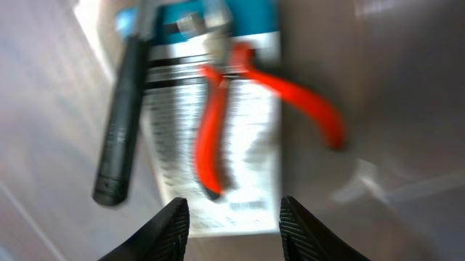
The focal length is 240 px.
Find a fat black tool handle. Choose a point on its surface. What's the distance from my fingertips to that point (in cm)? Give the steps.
Where the fingertips would meet: at (229, 215), depth ≈ 9.5 cm
Fat black tool handle: at (115, 164), depth ≈ 12.1 cm
Ahead = object depth - fingertip depth = 12.1 - 9.5 = 2.6 cm
Right of the fingertips ≈ -5.9 cm
Down from the fingertips ≈ -1.7 cm
Straight-line distance = √(ahead² + right² + down²) = √(2.6² + (-5.9)² + (-1.7)²) = 6.7 cm
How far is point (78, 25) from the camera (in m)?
0.14
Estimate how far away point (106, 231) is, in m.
0.21
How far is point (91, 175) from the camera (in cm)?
18.5
